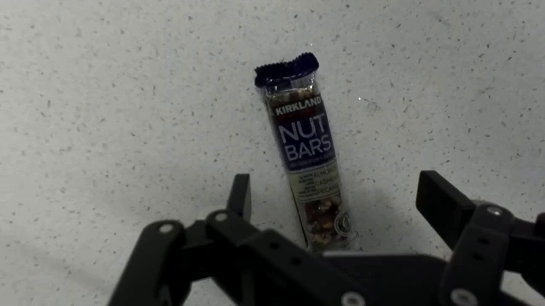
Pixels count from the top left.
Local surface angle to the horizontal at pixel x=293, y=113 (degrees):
7
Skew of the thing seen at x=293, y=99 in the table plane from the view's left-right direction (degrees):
77
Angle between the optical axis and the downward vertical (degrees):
13
